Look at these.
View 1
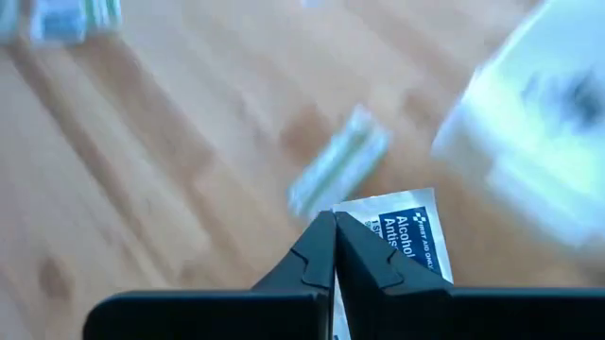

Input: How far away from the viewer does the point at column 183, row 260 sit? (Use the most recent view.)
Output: 23.0 centimetres
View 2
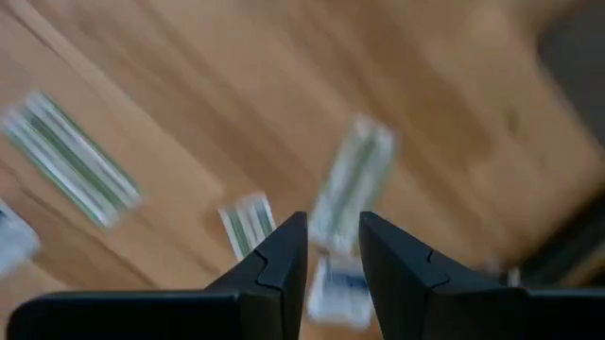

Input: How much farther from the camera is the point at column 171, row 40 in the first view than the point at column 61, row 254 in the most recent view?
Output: 6.7 centimetres
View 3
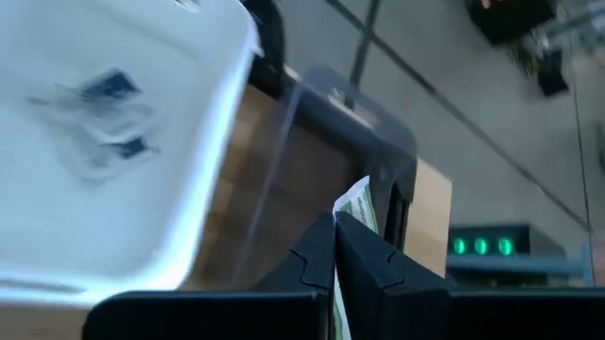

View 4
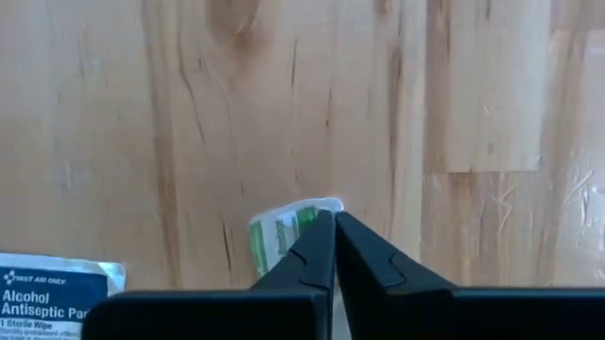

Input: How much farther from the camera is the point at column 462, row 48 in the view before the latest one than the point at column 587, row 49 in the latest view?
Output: 235.4 centimetres
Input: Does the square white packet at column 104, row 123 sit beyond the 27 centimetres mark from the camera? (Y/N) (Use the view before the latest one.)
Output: N
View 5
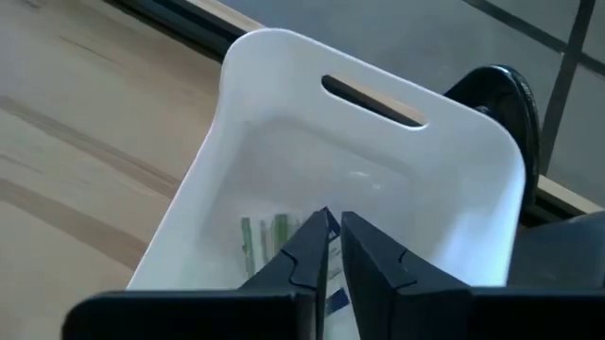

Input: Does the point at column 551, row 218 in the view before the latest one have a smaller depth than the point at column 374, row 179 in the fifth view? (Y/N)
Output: Y
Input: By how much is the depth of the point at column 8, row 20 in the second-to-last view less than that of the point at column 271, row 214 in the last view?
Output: 8.9 centimetres
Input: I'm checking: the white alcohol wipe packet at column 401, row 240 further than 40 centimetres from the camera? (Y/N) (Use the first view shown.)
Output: N
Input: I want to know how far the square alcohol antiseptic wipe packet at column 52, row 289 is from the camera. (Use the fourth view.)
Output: 11.0 centimetres
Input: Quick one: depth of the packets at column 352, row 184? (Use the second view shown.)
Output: 22.1 centimetres
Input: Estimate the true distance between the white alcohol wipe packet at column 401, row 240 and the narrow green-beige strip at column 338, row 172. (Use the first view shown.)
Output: 6.9 centimetres
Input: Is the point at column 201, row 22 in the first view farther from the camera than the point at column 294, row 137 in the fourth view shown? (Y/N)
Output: Y
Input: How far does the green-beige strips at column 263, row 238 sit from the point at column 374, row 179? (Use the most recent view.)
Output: 7.7 centimetres
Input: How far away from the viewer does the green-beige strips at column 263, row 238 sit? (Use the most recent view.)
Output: 18.4 centimetres
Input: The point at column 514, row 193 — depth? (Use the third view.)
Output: 245.0 centimetres
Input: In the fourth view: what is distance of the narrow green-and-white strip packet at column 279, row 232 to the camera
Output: 11.1 centimetres
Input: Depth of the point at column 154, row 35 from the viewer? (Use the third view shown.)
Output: 23.9 centimetres
